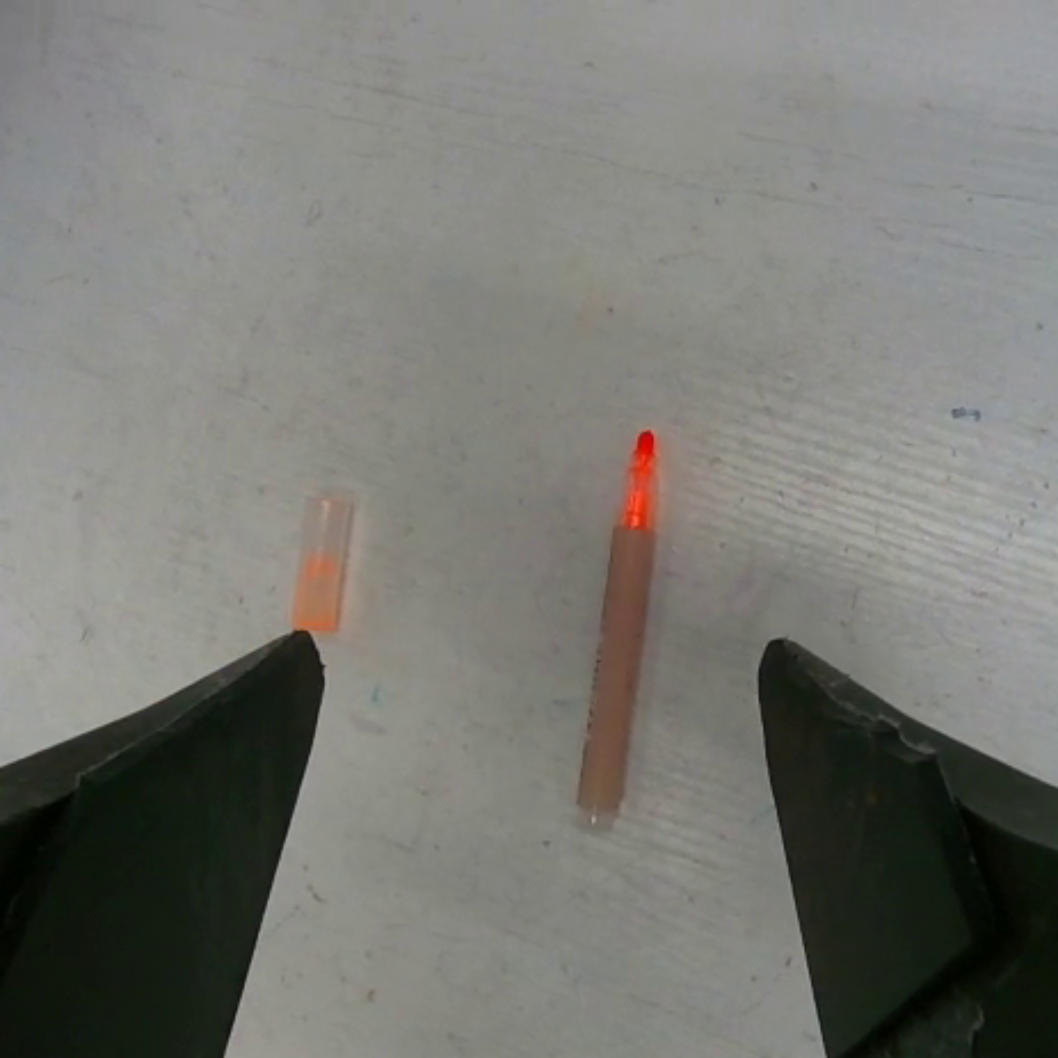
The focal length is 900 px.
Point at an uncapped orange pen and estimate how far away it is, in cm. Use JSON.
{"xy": [613, 663], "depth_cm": 23.5}
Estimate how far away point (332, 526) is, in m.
0.265
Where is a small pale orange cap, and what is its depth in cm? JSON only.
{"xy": [321, 565], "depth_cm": 26.3}
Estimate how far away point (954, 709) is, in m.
0.225
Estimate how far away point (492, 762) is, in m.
0.254
